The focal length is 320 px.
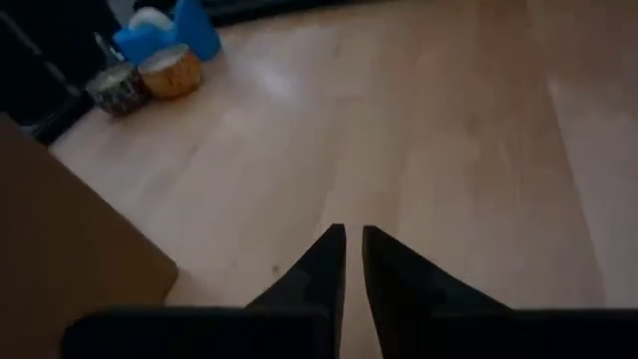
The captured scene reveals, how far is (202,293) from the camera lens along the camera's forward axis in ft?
0.587

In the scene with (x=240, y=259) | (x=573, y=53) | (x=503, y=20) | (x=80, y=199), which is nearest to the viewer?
(x=80, y=199)

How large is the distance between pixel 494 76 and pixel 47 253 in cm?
28.3

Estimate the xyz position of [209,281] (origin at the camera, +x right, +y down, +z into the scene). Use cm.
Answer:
(-6.4, 5.6, 18.3)

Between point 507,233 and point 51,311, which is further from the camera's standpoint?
point 507,233

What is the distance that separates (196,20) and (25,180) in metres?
0.326

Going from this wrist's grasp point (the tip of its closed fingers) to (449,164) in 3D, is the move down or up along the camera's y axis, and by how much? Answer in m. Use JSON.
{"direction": "up", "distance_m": 0.030}

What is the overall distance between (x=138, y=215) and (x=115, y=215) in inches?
3.70

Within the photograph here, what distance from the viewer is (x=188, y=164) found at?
264 millimetres

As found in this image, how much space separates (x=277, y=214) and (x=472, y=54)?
0.682 ft

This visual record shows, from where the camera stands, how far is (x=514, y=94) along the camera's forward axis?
0.221 metres

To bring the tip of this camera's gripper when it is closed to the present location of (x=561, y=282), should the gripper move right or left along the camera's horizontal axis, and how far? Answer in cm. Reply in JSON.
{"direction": "right", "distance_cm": 9.3}

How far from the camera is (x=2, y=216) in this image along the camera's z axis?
0.106 metres

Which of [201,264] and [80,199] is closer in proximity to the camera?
[80,199]

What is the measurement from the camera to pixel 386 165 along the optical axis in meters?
0.208

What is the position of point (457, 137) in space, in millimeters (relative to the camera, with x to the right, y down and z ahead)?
(88, -29, 208)

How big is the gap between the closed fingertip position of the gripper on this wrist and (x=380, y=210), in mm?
80

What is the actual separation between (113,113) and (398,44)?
30.9 centimetres

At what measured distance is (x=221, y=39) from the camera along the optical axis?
0.441 m

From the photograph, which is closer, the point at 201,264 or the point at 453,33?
the point at 201,264

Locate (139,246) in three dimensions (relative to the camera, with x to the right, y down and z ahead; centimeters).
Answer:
(-9.4, 3.3, 16.5)

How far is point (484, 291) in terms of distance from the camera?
0.143 m

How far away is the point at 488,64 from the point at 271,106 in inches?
7.17

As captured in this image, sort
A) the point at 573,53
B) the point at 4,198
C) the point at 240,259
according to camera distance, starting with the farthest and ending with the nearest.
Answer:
the point at 573,53 → the point at 240,259 → the point at 4,198

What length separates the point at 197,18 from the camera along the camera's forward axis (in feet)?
1.234

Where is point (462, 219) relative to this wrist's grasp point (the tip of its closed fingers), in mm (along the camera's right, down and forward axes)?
(64, 1, 59)

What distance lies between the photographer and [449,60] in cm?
26.9
